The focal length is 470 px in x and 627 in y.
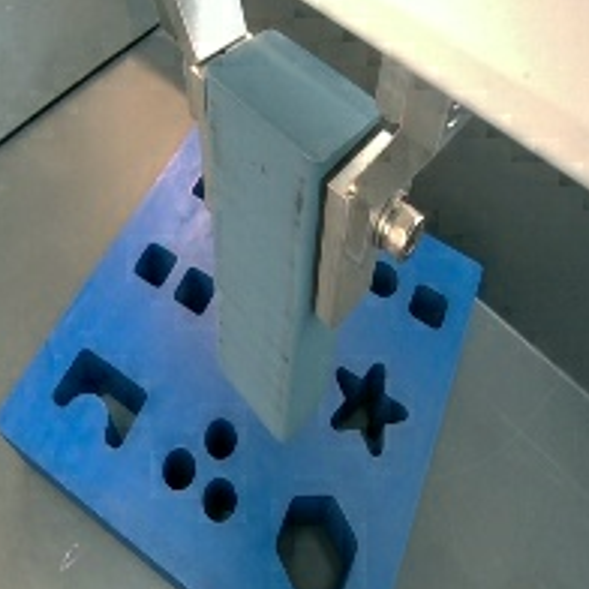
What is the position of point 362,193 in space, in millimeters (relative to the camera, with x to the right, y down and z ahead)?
(15, -17, 110)

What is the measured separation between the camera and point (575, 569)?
0.298 m

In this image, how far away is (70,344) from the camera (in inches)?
11.07

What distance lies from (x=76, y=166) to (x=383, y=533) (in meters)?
0.345

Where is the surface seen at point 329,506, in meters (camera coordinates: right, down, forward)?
(0.020, 0.091, 0.264)

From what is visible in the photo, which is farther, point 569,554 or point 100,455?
point 569,554

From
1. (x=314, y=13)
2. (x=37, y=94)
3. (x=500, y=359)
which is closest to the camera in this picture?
(x=500, y=359)

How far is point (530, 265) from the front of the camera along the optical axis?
13.84 inches

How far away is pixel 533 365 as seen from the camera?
1.181 feet

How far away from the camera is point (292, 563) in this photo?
0.926ft

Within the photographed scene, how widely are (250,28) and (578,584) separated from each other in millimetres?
407

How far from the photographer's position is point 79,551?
27.6cm

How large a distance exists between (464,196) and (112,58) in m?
0.357

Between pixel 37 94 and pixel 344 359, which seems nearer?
pixel 344 359

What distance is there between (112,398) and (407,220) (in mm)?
268

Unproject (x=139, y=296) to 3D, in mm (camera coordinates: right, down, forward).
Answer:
(-101, 1, 300)

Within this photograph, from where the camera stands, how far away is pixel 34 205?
1.278 ft

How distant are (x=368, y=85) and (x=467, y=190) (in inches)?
3.93

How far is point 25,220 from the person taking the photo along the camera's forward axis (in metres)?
0.382

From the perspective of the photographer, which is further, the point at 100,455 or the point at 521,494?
the point at 521,494

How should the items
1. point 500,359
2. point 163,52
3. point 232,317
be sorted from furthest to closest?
point 163,52
point 500,359
point 232,317

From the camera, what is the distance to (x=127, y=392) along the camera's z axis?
0.956ft
